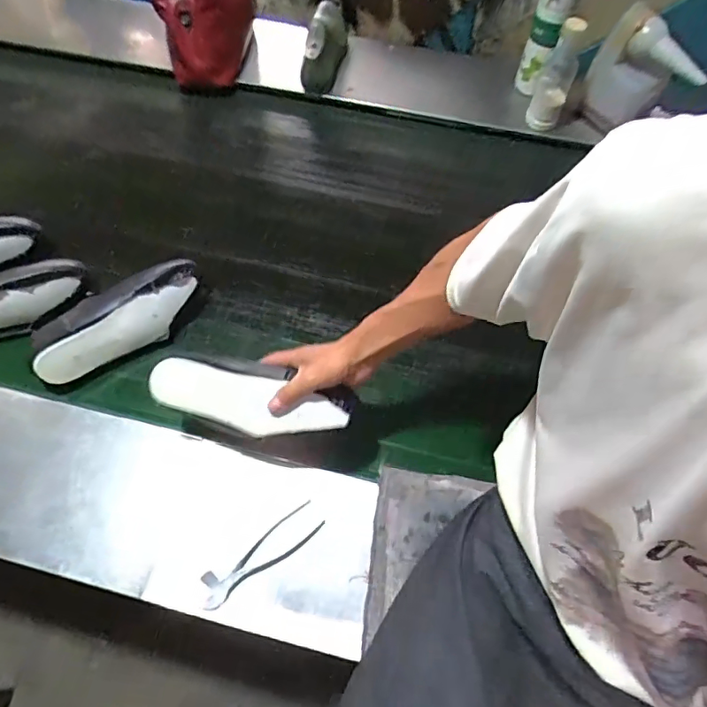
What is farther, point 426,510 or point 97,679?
point 97,679

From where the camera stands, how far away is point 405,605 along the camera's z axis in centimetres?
59.2

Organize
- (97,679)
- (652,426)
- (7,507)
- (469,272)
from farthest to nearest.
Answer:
(97,679)
(7,507)
(469,272)
(652,426)

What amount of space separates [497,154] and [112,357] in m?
0.82

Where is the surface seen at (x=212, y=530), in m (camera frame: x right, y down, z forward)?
(-0.191, 0.240, 0.709)

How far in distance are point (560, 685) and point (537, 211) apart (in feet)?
1.41

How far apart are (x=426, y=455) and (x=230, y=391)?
1.041 feet

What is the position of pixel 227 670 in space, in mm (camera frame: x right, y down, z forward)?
(-284, 717, 1184)

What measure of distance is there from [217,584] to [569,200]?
62.5cm

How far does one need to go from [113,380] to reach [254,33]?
2.756 ft

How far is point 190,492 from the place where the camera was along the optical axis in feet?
2.36

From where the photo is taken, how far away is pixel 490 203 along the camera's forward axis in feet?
3.66

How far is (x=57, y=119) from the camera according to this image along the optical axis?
1186mm

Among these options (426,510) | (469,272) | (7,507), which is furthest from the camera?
(7,507)

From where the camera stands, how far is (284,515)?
28.65 inches

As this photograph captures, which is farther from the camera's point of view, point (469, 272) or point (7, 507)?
point (7, 507)

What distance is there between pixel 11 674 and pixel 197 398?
43.75 inches

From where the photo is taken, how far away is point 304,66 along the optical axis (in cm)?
105.8

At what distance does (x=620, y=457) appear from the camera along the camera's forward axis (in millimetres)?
291

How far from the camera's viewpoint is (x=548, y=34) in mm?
1052

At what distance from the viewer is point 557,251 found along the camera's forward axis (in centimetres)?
28.9

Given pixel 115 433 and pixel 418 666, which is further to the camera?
pixel 115 433

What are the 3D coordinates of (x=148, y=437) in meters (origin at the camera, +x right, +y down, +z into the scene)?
(-0.297, 0.122, 0.755)
